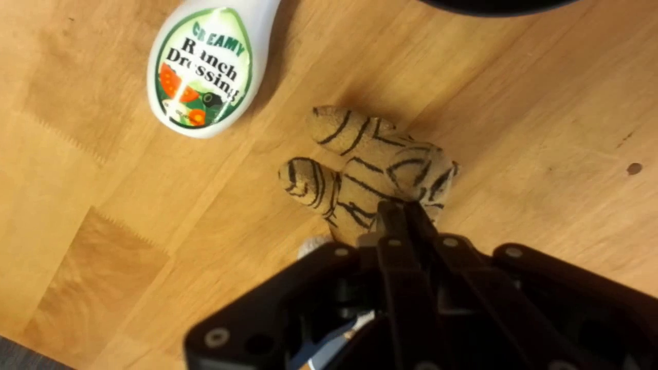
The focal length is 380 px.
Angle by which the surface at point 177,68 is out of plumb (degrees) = 80
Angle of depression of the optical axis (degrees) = 61
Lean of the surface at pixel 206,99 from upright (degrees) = 78
